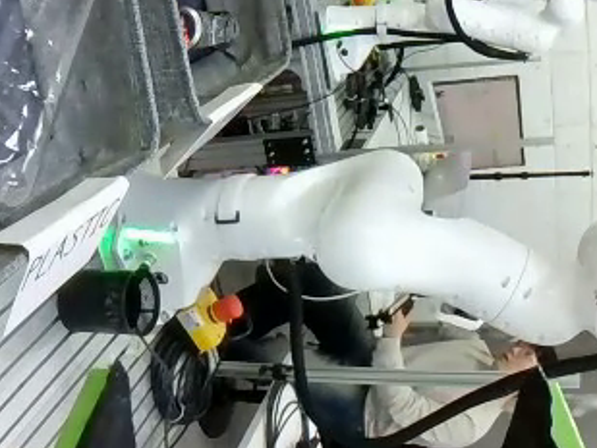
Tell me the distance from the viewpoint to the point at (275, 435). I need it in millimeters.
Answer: The point at (275, 435) sits about 1173 mm away.
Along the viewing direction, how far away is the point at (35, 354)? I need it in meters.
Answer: Roughly 0.763 m from the viewpoint.
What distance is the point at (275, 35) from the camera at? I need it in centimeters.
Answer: The depth is 87.9 cm.
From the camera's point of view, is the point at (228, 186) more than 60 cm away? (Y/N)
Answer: Y
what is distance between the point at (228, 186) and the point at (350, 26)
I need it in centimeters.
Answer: roughly 110.5 cm
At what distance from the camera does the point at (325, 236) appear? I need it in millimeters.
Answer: 831 mm or so.
